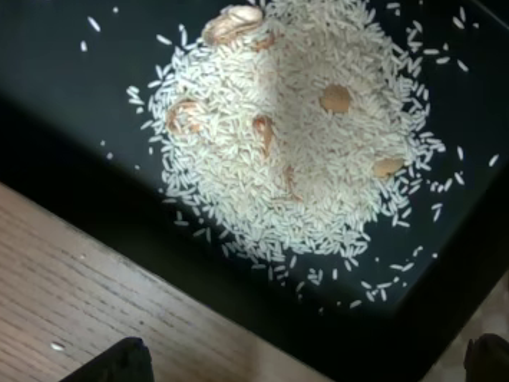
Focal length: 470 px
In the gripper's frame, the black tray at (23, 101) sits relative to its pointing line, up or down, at 2 cm up.
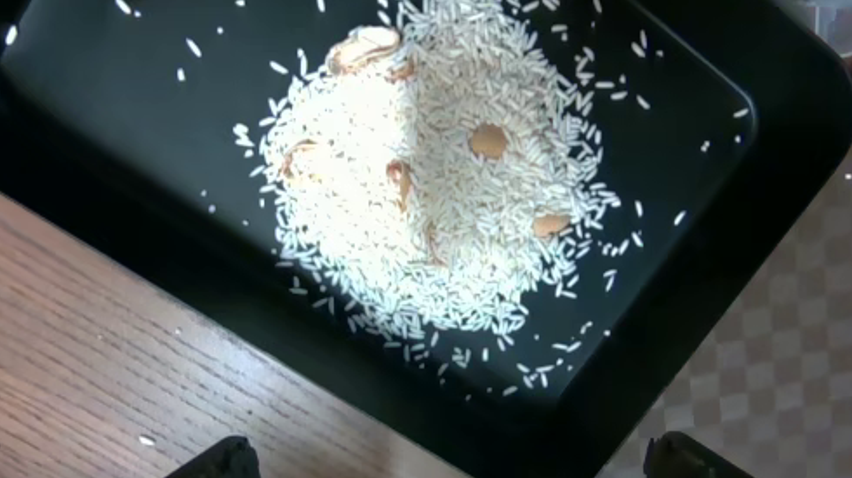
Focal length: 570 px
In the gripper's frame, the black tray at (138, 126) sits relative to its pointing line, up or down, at 3 cm up.
